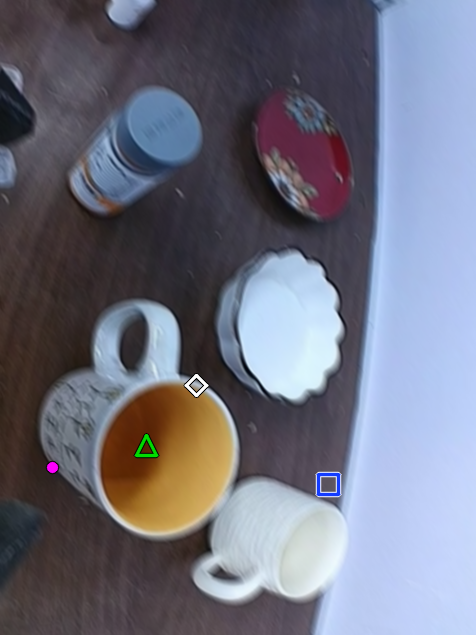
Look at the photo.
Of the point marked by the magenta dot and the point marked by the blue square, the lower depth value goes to the point marked by the magenta dot.
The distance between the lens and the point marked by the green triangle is 30.0 cm.
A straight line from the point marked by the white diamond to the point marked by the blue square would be 31.5 cm long.
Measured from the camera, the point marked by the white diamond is 23.0 cm away.
